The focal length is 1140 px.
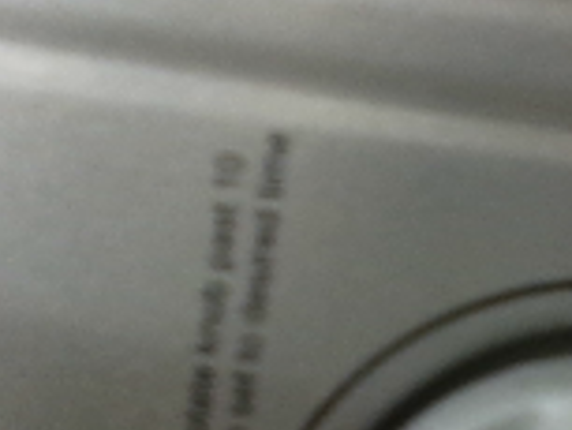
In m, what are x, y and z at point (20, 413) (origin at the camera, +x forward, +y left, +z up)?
(0.069, 0.016, -0.012)

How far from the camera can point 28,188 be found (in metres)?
0.068

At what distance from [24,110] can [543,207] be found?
0.098 feet

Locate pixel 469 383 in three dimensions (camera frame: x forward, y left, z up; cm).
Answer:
(6.6, -1.1, -1.0)

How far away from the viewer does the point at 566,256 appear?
6.4cm

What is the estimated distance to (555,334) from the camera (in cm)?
6.5

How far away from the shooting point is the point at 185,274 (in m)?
0.067

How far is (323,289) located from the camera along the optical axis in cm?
6.6

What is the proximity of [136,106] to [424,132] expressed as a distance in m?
0.016

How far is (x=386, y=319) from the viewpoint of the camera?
66 millimetres

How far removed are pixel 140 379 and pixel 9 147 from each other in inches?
0.60

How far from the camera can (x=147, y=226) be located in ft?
0.220

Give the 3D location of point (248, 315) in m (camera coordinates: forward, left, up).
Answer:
(0.067, 0.002, -0.006)

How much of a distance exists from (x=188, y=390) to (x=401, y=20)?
0.025 m

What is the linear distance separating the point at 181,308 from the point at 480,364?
0.70 inches

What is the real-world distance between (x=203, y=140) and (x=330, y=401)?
0.055 feet

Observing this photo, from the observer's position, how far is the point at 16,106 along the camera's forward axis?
2.65 inches

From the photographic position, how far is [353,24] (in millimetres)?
65
